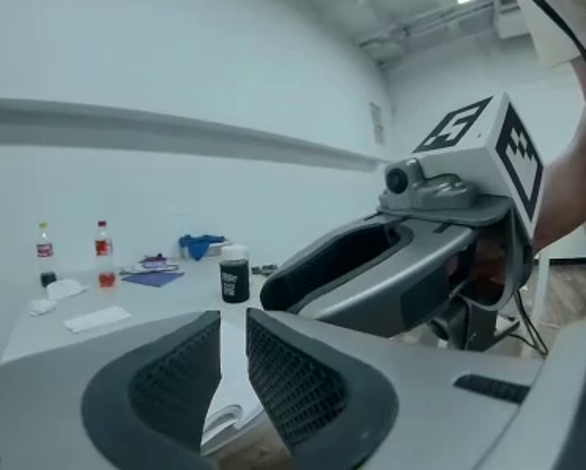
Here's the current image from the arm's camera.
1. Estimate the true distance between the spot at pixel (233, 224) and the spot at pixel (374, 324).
144 centimeters
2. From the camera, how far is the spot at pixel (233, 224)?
149 centimeters
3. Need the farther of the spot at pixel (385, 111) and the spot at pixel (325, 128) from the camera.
The spot at pixel (385, 111)
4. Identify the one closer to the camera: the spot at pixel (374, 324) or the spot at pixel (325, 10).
The spot at pixel (374, 324)
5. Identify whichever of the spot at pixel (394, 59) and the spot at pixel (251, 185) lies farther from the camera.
The spot at pixel (394, 59)
